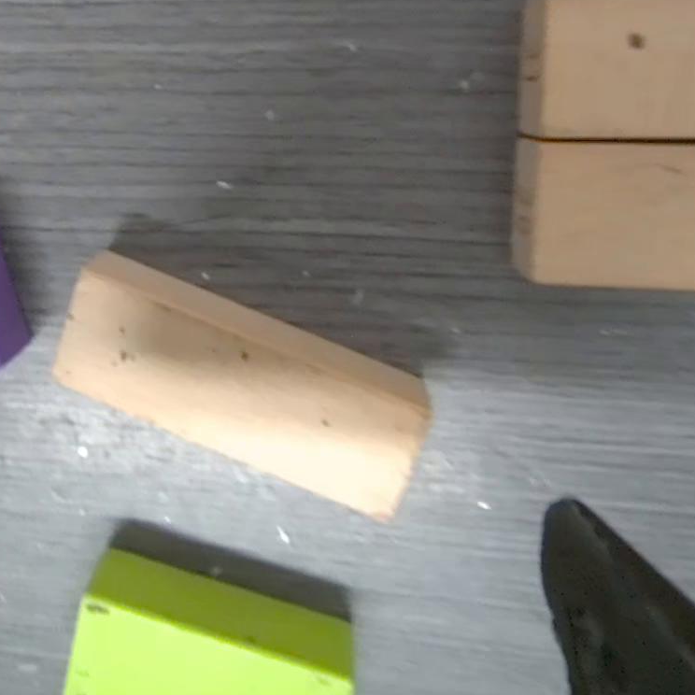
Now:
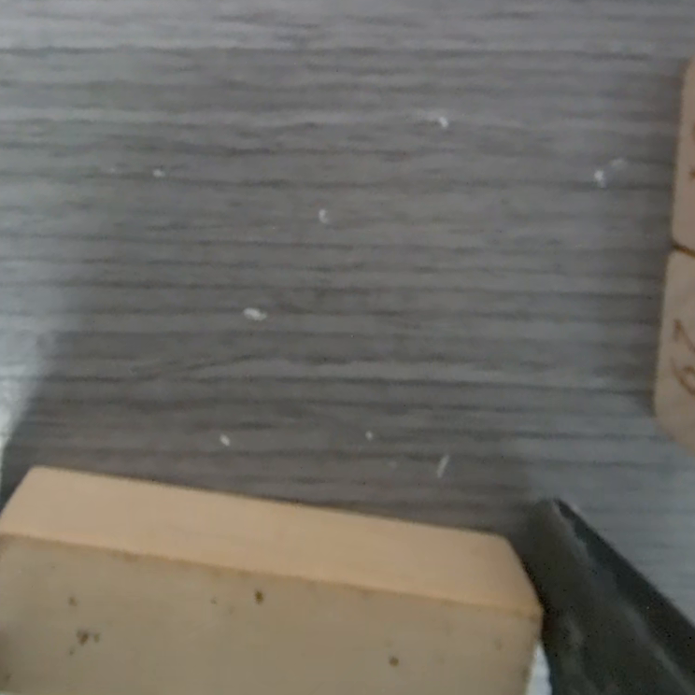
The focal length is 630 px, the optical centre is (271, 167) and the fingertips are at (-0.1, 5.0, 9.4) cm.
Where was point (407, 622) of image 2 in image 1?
[338, 396]
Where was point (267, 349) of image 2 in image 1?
[233, 211]
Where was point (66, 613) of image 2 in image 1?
[116, 337]
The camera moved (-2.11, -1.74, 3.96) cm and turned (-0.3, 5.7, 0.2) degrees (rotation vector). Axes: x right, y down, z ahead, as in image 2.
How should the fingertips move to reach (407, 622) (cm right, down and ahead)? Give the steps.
Same point in image 1: (338, 396)
Lens distortion: small
Without the rotation = (338, 396) rotated by (0.3, -5.7, -0.2) degrees = (276, 391)
Parallax in y = 391 - 622 = -231 px
Pixels from centre = 391 - 167 = 224 px
Depth = (focal length * move down - pixels from centre * move ahead) / parallax = (630 * (-1.74) - 224 * 3.96) / (-231) = (-1096.2 - 887.04) / (-231) = -1983.24 / (-231) = 8.6 cm
Right of the camera ≈ 1.9 cm
Down from the camera ≈ 5.8 cm
From the fingertips = (right, down, depth) - fingertips = (1.9, 5.8, 8.6) - (-0.1, 5.0, 9.4) = (2.0, 0.8, -0.8) cm
Is that point where the fingertips would close? yes
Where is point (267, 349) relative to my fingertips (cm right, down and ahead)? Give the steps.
Same point in image 1: (233, 211)
Lens distortion: small
Without the rotation = (233, 211) rotated by (0.3, -5.7, -0.2) degrees = (170, 208)
Parallax in y = 208 - 349 = -141 px
Pixels from centre = 208 - 167 = 41 px
Depth = (focal length * move down - pixels from centre * move ahead) / parallax = (630 * (-1.74) - 41 * 3.96) / (-141) = (-1096.2 - 162.36) / (-141) = -1258.56 / (-141) = 8.9 cm
Right of the camera ≈ -0.1 cm
Down from the camera ≈ 2.4 cm
From the fingertips = (right, down, depth) - fingertips = (-0.1, 2.4, 8.9) - (-0.1, 5.0, 9.4) = (0.0, -2.6, -0.5) cm
Is that point where the fingertips would close? no
